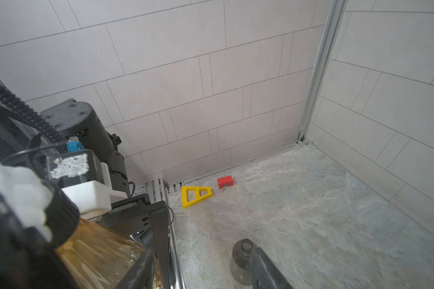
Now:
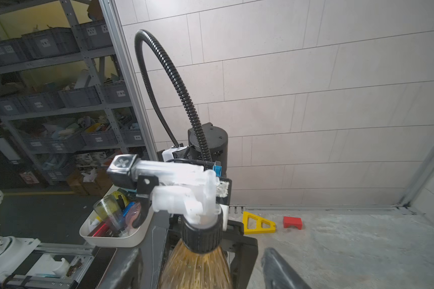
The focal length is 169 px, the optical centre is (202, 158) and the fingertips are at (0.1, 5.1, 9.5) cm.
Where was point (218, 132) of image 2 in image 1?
[80, 108]
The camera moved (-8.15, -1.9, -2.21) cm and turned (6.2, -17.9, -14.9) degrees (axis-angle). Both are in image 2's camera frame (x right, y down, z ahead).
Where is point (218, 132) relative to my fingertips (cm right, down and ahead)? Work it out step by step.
Same point in image 1: (80, 108)
Lens distortion: small
Corrected for the turn = (80, 108) rotated by (-6.2, 17.9, 14.9) degrees = (160, 114)
Disparity in x = 160 − 218 = -58 px
Pixels from centre = 160 − 202 = -42 px
Depth = (focal length × move right − pixels from centre × move ahead) ÷ disparity = (169 × (-8.15) − (-42) × (-2.21)) ÷ (-58) = (-1377.35 − 92.82) ÷ (-58) = -1470.17 ÷ (-58) = 25.3 cm
Right of the camera ≈ 2.4 cm
Down from the camera ≈ -3.6 cm
From the fingertips = (right, down, depth) − fingertips = (2.4, -3.6, 25.3) − (0.1, 5.1, 9.5) = (2.3, -8.7, 15.8) cm
Would closing now pinch that exact spot? no
